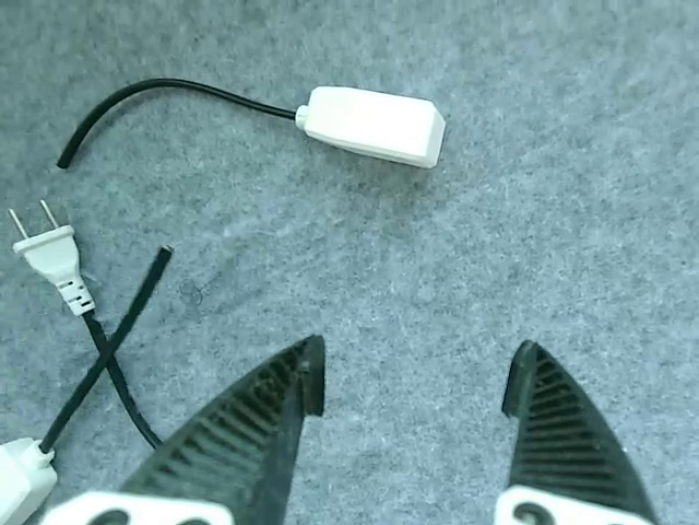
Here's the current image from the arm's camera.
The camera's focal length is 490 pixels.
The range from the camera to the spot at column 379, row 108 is 17.9 cm.
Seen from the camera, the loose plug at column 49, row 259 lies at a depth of 21.7 cm.
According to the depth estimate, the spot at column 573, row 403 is 10.5 cm from the camera.
